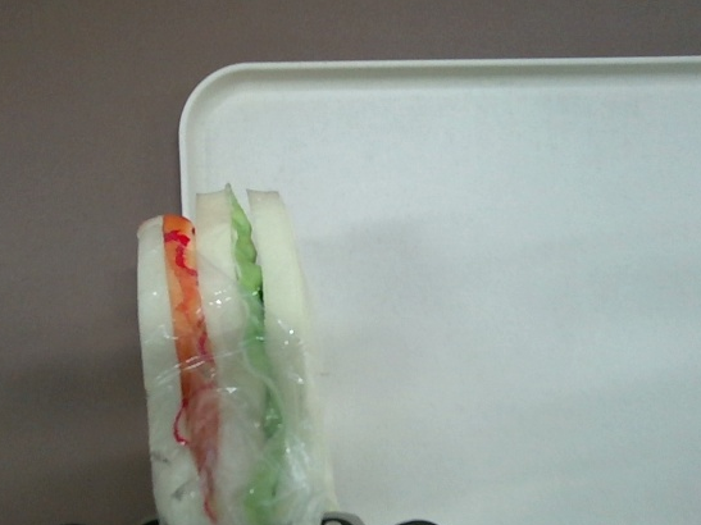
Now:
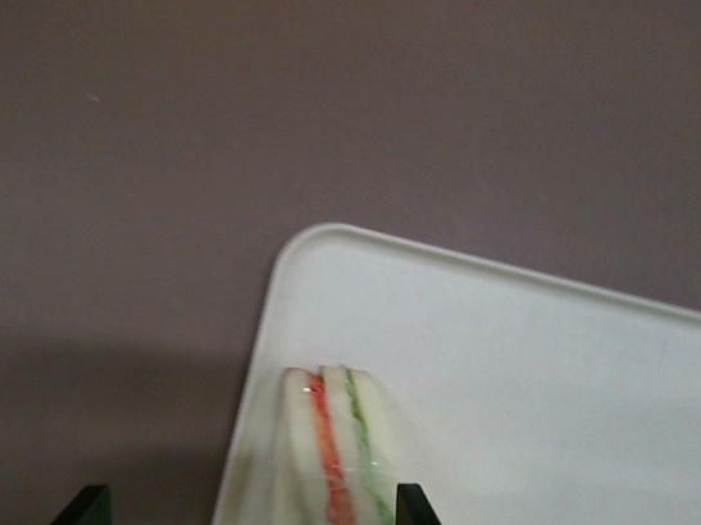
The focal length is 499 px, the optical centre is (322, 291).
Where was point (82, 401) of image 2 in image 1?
[21, 337]
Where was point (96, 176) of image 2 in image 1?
out of view
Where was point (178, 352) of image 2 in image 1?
[106, 258]
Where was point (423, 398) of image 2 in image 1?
[383, 234]
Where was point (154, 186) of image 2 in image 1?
[21, 84]
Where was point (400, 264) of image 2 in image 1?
[317, 94]
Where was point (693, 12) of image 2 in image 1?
out of view
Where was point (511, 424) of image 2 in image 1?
[487, 235]
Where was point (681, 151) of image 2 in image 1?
out of view
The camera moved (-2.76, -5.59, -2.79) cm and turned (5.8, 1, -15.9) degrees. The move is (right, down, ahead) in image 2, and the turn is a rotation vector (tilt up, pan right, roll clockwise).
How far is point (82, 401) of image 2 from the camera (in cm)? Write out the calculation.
Same point in image 1: (21, 337)
Lens distortion: small
With the camera's turn undone = (21, 337) rotated by (-5.8, -1, 15.9) degrees = (-1, 301)
Shift in y = 301 − 401 = -100 px
Pixels from centre = 301 − 291 = 10 px
Depth = (focal length × move down − pixels from centre × move ahead) ÷ shift = (499 × (-5.59) − 10 × (-2.79)) ÷ (-100) = (-2789.41 − (-27.9)) ÷ (-100) = -2761.51 ÷ (-100) = 27.6 cm
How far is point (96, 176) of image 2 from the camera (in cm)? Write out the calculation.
Same point in image 1: out of view, so can't triangulate
Depth by eye ≈ 28.0 cm
